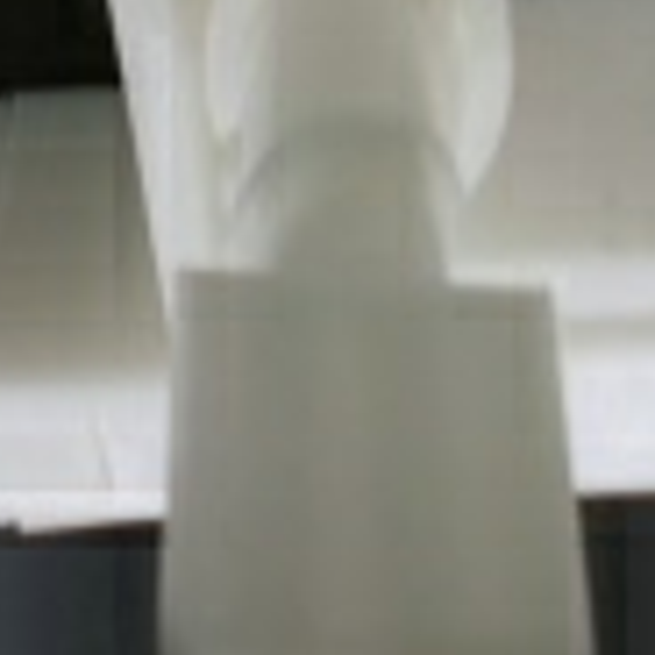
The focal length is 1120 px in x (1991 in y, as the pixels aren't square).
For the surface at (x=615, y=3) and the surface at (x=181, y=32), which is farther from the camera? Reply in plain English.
In this photo, of the surface at (x=615, y=3) and the surface at (x=181, y=32), the more distant one is the surface at (x=615, y=3).
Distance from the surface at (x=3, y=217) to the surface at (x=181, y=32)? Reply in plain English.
Between the surface at (x=181, y=32) and the surface at (x=3, y=217), the distance is 6.0 cm.
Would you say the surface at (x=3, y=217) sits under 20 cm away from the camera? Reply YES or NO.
YES
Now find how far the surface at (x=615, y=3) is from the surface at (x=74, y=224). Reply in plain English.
The distance of the surface at (x=74, y=224) from the surface at (x=615, y=3) is about 7.8 cm.
